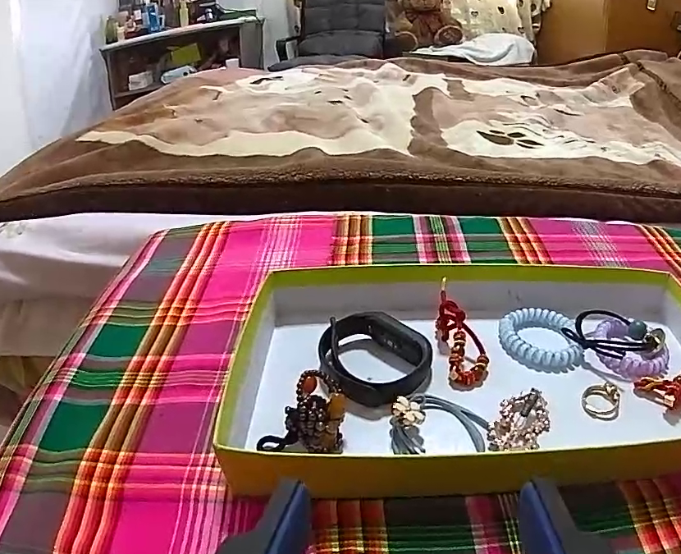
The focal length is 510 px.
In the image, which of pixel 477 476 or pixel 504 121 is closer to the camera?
pixel 477 476

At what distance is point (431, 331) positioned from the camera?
30.4 centimetres

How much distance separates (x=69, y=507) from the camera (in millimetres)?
204

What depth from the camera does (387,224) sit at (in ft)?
1.431

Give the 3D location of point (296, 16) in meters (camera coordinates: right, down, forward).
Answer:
(-0.267, -1.371, 2.393)

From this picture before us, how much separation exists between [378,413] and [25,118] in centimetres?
193.8

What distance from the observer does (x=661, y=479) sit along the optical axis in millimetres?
193

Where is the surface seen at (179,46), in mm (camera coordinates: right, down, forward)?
(-838, -1185, 2293)

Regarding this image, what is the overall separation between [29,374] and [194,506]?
54.2 cm

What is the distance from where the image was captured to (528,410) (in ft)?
0.749

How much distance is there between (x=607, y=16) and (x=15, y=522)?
218.1 centimetres

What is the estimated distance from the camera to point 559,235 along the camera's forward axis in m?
0.412

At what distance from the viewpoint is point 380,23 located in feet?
7.375

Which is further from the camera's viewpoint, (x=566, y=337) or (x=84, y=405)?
(x=566, y=337)

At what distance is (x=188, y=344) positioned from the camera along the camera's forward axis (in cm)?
31.1

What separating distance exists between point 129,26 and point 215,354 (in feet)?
8.101

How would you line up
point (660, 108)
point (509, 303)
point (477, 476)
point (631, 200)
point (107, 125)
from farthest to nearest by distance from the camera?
point (660, 108), point (107, 125), point (631, 200), point (509, 303), point (477, 476)
